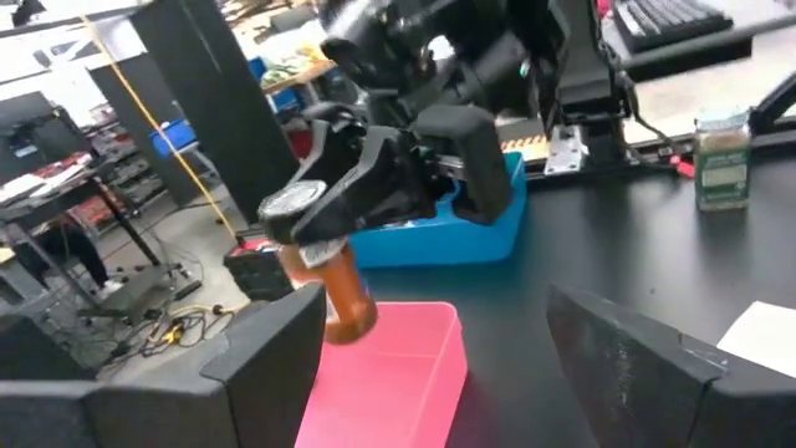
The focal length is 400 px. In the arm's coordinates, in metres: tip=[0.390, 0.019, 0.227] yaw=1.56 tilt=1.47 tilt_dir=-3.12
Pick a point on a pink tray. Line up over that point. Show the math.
Pink tray: pixel (391, 377)
Spot straight below the gripper: below the image
Gap right in the image ~ -0.099 m
Gap up in the image ~ 0.203 m
Image right, in the arm's axes = (cos(yaw), sin(yaw)) = (cos(1.56), sin(1.56)) = (0.011, 1.000)
Image up, in the arm's axes = (-sin(yaw), cos(yaw)) = (-1.000, 0.011)
Move = gap right * image right + gap up * image up = -0.099 * (0.011, 1.000) + 0.203 * (-1.000, 0.011) = (-0.204, -0.097) m
New position = tip + move = (0.390, 0.019) + (-0.204, -0.097) = (0.186, -0.078) m
Length of the move = sqrt((-0.204)**2 + (-0.097)**2) = 0.226 m
Lined up before moving (within 0.02 m)? 0.226 >= 0.02, so no
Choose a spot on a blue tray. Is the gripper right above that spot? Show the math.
Blue tray: pixel (443, 240)
Spot straight below the gripper: below the image
Gap right in the image ~ -0.018 m
Gap up in the image ~ 0.355 m
Image right, in the arm's axes = (cos(yaw), sin(yaw)) = (cos(1.56), sin(1.56)) = (0.011, 1.000)
Image up, in the arm's axes = (-sin(yaw), cos(yaw)) = (-1.000, 0.011)
Move = gap right * image right + gap up * image up = -0.018 * (0.011, 1.000) + 0.355 * (-1.000, 0.011) = (-0.355, -0.014) m
New position = tip + move = (0.390, 0.019) + (-0.355, -0.014) = (0.035, 0.005) m
Length of the move = sqrt((-0.355)**2 + (-0.014)**2) = 0.355 m
Lined up (within 0.02 m)? 0.355 >= 0.02, so no
